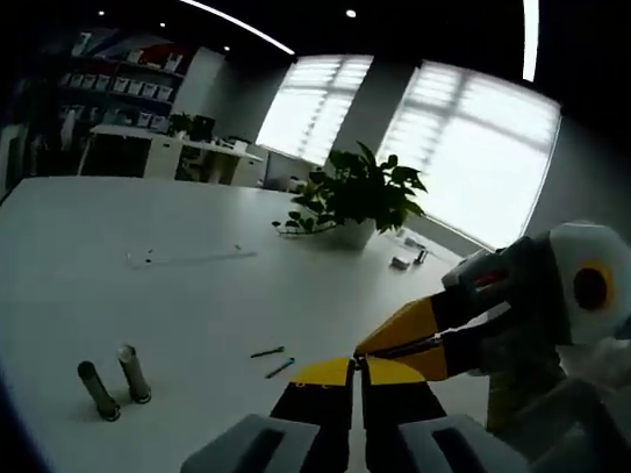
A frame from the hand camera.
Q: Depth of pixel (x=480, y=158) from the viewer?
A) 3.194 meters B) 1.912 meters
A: B
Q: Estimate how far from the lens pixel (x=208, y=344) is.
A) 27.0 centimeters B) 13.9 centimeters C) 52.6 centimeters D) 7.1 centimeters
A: A
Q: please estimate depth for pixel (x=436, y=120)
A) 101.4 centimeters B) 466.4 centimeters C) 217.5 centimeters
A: C
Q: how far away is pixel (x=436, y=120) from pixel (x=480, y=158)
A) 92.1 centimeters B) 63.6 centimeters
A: B
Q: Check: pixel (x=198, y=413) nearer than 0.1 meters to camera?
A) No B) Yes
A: A
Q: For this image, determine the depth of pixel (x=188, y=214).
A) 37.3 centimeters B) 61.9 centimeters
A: B
